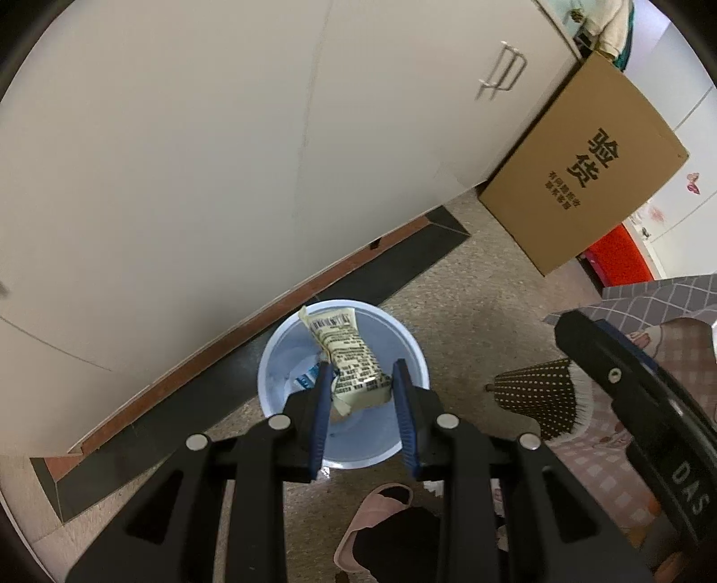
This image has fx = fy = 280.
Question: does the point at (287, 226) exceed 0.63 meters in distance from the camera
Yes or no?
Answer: No

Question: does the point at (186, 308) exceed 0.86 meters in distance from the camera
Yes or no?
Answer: No

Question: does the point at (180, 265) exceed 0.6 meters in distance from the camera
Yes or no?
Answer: No

